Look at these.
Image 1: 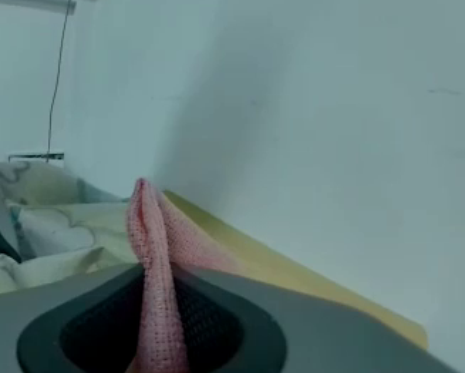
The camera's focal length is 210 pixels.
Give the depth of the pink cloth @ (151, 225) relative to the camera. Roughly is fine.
10 centimetres.
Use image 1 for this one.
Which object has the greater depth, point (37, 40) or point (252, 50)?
Point (37, 40).
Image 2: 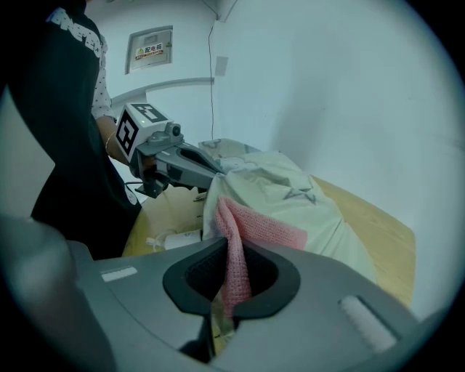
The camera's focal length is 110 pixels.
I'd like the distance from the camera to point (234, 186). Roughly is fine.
14 centimetres.
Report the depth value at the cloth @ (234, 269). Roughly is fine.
8 centimetres.
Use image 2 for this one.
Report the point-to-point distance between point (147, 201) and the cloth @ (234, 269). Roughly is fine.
37 centimetres.
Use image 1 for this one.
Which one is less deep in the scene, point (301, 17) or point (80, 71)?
Point (301, 17).
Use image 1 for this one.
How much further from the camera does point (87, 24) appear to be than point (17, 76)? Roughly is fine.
13 centimetres.
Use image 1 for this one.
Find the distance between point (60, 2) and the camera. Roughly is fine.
56 centimetres.
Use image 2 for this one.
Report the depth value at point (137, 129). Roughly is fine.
11 centimetres.
